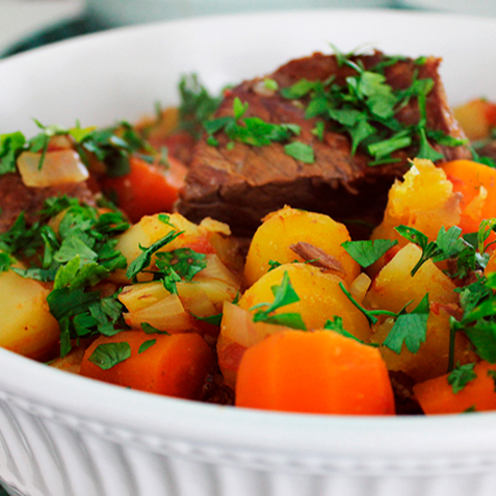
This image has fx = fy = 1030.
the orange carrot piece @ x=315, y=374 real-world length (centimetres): 2.6
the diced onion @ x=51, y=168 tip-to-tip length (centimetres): 1.7
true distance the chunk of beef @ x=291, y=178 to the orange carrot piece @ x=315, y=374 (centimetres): 7.6
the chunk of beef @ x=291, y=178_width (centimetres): 3.8
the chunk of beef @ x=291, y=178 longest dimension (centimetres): 6.9
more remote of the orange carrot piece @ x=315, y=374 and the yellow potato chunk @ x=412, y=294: yellow potato chunk
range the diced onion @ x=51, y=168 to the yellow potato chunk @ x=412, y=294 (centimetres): 9.8
